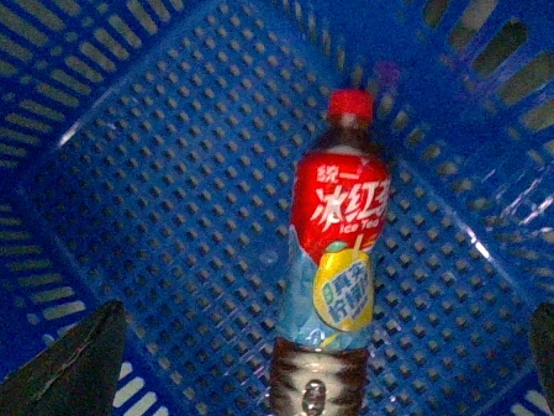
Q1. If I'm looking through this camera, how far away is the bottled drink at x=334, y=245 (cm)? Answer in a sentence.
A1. The bottled drink at x=334, y=245 has a depth from the camera of 30.4 cm.

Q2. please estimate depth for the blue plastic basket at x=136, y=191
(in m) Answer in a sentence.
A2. The blue plastic basket at x=136, y=191 sits 0.386 m from the camera.

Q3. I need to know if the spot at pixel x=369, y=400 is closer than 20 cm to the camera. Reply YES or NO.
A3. NO

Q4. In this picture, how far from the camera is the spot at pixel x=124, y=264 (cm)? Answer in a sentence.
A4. The spot at pixel x=124, y=264 has a depth from the camera of 38.1 cm.

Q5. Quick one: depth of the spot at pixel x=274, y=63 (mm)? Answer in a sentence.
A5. Along the camera's viewing axis, the spot at pixel x=274, y=63 is 379 mm out.

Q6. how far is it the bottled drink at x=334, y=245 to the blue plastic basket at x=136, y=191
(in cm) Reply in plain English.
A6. Straight-line distance, the bottled drink at x=334, y=245 to the blue plastic basket at x=136, y=191: 17.1 cm.

